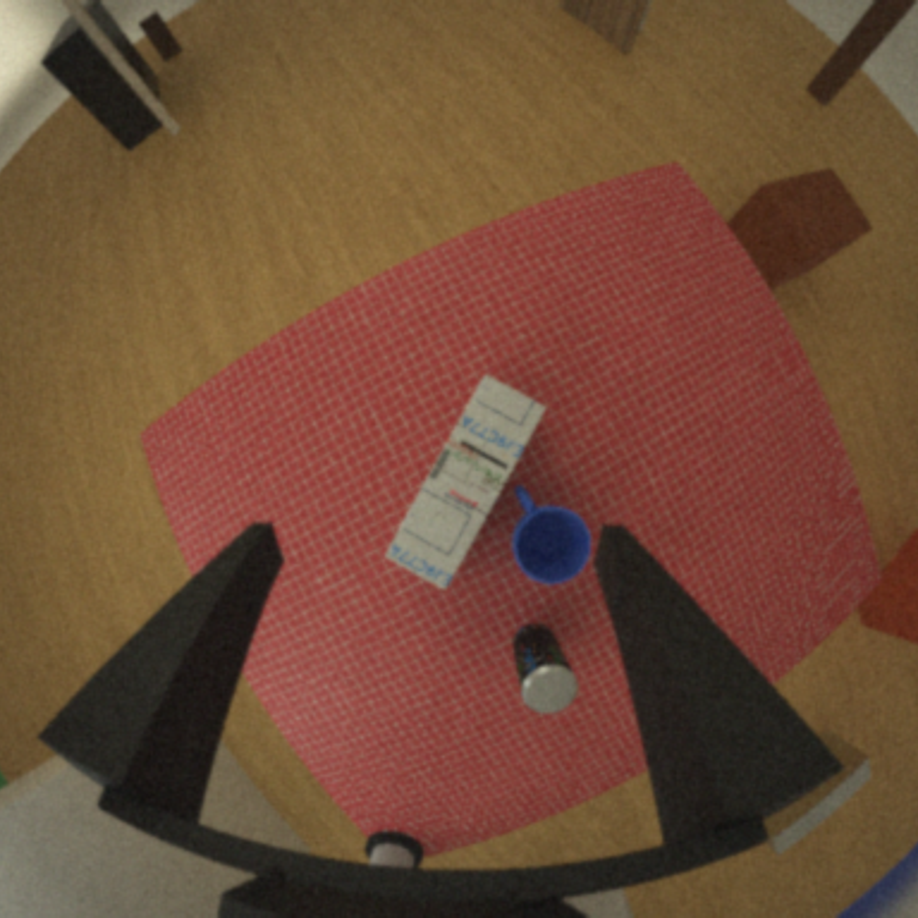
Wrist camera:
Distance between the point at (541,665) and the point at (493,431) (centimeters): 22.8
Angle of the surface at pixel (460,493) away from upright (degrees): 90
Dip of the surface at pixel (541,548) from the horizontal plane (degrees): 1
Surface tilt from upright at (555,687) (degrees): 89
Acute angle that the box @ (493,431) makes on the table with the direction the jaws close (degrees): 61
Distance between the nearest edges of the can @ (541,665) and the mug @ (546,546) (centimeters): 6.3
